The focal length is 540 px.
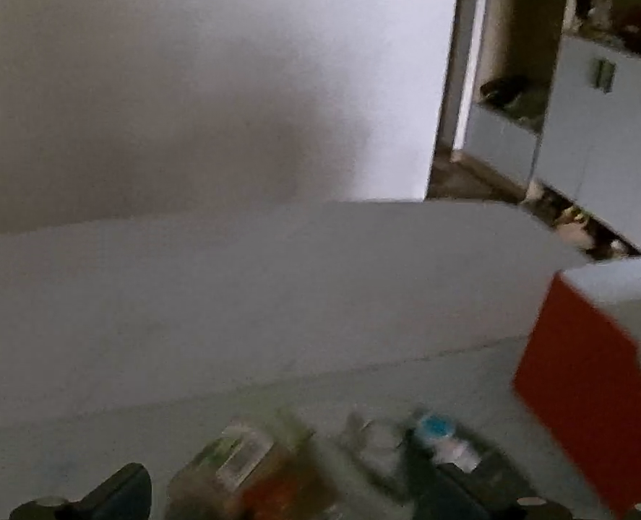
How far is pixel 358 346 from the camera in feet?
1.437

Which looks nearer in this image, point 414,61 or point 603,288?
point 603,288

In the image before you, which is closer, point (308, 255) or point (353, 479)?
point (353, 479)

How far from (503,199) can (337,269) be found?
2.525 meters

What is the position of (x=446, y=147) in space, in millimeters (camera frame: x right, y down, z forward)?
(782, -712, 3277)

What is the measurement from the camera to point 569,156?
2434mm

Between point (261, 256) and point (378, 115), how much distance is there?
92.7 centimetres

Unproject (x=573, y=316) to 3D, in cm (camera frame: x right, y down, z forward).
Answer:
(17.4, 3.4, 34.3)

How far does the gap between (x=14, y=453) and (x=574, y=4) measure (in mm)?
2807

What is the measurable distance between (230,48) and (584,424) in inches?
42.15

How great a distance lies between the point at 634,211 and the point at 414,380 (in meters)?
2.160

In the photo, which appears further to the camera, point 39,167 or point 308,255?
point 39,167

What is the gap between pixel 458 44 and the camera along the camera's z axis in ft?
9.830

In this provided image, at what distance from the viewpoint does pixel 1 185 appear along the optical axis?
3.543 ft

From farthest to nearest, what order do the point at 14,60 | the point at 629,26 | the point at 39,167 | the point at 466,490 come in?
1. the point at 629,26
2. the point at 39,167
3. the point at 14,60
4. the point at 466,490

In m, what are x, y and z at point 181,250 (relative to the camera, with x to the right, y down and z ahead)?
(-0.140, -0.011, 0.540)

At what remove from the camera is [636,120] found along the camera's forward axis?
201.4cm

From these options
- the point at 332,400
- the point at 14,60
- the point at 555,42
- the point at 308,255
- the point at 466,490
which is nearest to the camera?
the point at 466,490

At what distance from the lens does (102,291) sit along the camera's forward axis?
469mm

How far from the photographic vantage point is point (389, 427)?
14.21 inches

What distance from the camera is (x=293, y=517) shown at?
0.887 ft

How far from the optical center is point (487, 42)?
2.904m

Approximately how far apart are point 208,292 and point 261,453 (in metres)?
0.225
